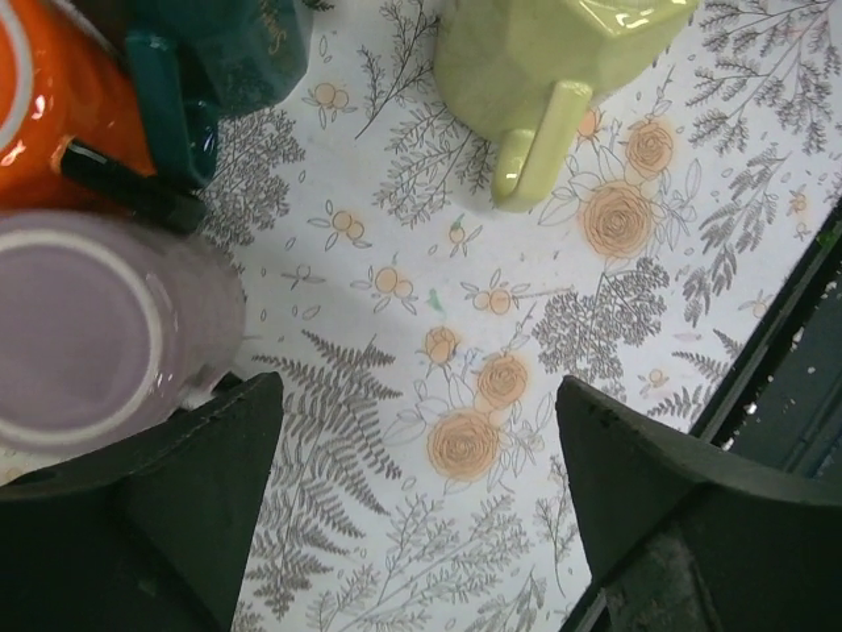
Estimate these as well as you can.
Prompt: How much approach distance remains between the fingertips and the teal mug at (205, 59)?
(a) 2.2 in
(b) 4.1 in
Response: b

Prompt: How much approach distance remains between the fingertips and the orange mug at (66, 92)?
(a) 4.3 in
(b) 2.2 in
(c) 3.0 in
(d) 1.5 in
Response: c

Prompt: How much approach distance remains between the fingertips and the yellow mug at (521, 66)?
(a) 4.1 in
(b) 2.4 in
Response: a

